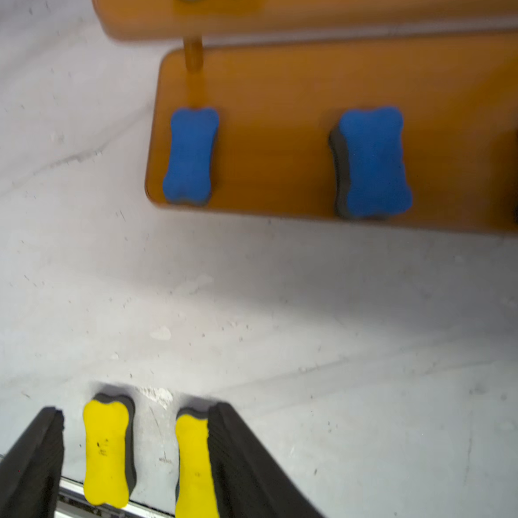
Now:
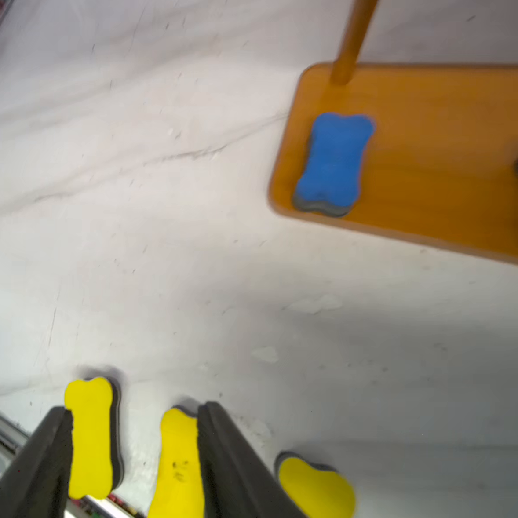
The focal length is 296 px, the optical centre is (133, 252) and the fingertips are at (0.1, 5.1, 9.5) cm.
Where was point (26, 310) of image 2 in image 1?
out of view
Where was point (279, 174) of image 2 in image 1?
[151, 170]
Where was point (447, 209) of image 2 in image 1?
[282, 185]
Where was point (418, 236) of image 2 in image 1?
[262, 212]
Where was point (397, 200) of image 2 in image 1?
[245, 182]
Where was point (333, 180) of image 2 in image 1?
[190, 177]
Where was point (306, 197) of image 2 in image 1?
[170, 195]
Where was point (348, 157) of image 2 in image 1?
[200, 152]
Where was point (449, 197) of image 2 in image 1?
[282, 173]
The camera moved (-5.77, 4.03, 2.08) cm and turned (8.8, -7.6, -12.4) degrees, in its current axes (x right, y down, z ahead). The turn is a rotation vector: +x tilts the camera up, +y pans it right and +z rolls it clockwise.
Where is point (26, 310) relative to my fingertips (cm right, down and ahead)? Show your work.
Match in image 1: out of view, so can't triangulate
Depth ≈ 29.2 cm
Right of the camera ≈ -10.5 cm
Down from the camera ≈ 5.3 cm
From the fingertips = (right, down, depth) - fingertips = (-10.5, 5.3, 29.2) - (0.1, 5.1, 9.5) = (-10.6, 0.2, 19.7) cm
If I closed now, would that point be between the fingertips? no
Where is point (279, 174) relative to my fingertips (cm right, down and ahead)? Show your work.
Match in image 1: (151, 170)
Lens distortion: small
Without the rotation = (151, 170) rotated by (-8.8, 7.6, 12.4) degrees = (202, 226)
Parallax in x = 202 - 279 = -77 px
Pixels from centre = 202 - 133 = 69 px
Depth = (focal length × move right - pixels from centre × move ahead) / parallax = (296 × (-5.77) - 69 × 2.08) / (-77) = (-1707.92 - 143.52) / (-77) = -1851.44 / (-77) = 24.0 cm
Right of the camera ≈ 11.8 cm
Down from the camera ≈ -5.9 cm
From the fingertips = (right, down, depth) - fingertips = (11.8, -5.9, 24.0) - (0.1, 5.1, 9.5) = (11.7, -11.0, 14.5) cm
If I closed now, would that point be between the fingertips? no
